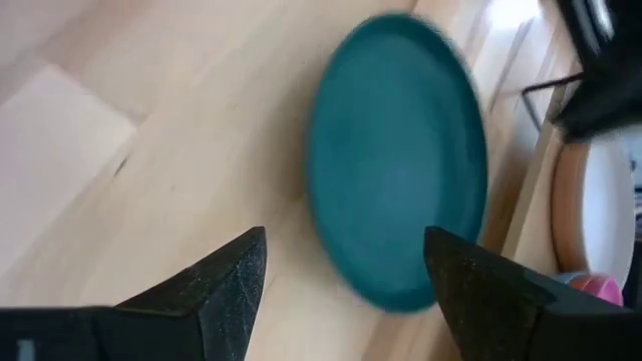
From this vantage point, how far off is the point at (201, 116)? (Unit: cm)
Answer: Depth: 16.7 centimeters.
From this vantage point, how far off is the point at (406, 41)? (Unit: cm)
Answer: Depth: 23.5 centimeters.
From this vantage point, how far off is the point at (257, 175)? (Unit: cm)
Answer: Depth: 18.6 centimeters.
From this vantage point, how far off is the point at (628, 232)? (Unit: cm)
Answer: Depth: 38.3 centimeters.
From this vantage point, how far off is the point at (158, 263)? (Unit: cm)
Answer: Depth: 15.5 centimeters.
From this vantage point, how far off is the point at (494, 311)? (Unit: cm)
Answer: Depth: 7.0 centimeters.
